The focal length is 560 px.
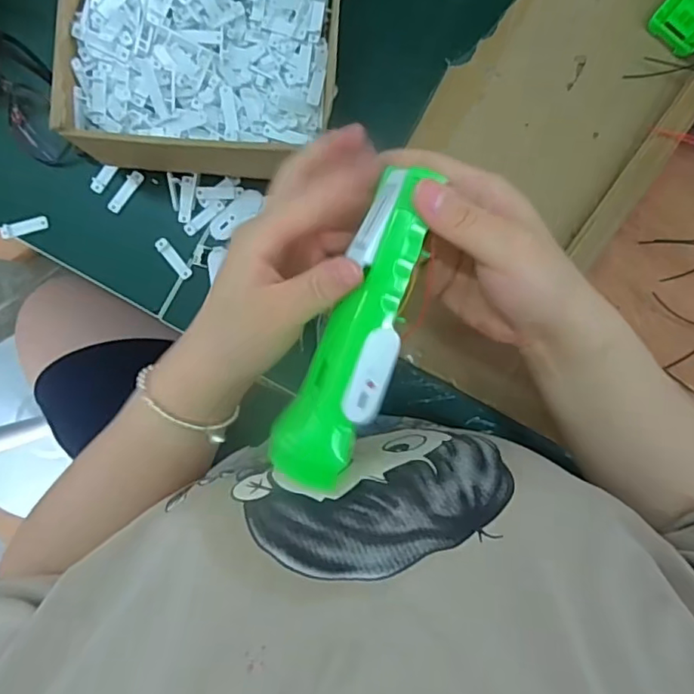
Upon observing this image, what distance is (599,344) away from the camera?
292mm

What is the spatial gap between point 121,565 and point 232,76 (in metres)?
0.33

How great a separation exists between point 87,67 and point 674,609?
18.16 inches

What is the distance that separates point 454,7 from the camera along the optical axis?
430 millimetres

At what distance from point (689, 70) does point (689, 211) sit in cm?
11.1

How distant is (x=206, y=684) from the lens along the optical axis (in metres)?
0.21

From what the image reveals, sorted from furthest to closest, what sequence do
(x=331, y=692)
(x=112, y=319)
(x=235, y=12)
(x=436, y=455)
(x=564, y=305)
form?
(x=112, y=319), (x=235, y=12), (x=436, y=455), (x=564, y=305), (x=331, y=692)

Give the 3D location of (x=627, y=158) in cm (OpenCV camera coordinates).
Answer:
(22.5, -15.1, 42.9)

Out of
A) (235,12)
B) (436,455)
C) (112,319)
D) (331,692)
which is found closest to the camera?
(331,692)

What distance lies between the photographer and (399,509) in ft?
0.88

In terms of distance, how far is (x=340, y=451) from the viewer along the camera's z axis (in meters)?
0.28

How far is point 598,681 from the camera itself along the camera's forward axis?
19.0 centimetres

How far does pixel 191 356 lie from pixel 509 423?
0.27 metres

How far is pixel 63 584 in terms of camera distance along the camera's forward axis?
0.941 feet

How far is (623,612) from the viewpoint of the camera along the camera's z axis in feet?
0.69

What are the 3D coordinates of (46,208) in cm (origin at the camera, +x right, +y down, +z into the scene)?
(-23.8, -11.2, 45.3)

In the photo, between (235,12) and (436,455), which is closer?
(436,455)

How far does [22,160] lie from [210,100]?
0.539 feet

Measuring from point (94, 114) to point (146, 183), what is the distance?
6.8 centimetres

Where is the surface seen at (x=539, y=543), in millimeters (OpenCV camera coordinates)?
(84, 84, 241)

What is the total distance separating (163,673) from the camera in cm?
22.2

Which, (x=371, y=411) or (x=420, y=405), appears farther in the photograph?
(x=420, y=405)

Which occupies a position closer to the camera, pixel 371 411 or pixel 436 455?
pixel 371 411
